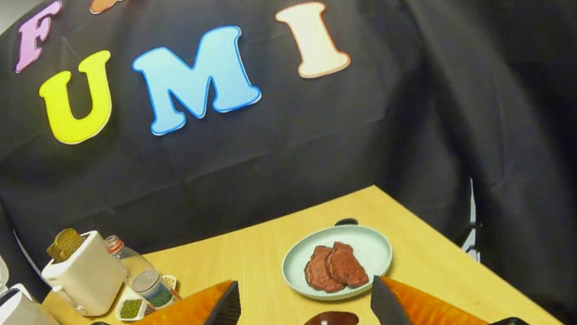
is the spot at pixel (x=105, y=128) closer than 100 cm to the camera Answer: yes
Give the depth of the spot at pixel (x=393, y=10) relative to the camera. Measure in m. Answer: 0.639
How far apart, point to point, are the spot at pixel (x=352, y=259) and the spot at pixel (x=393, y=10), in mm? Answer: 792
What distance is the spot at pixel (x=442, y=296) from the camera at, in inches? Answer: 11.0
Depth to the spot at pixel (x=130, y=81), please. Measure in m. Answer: 0.695
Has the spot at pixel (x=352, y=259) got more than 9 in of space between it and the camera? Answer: yes
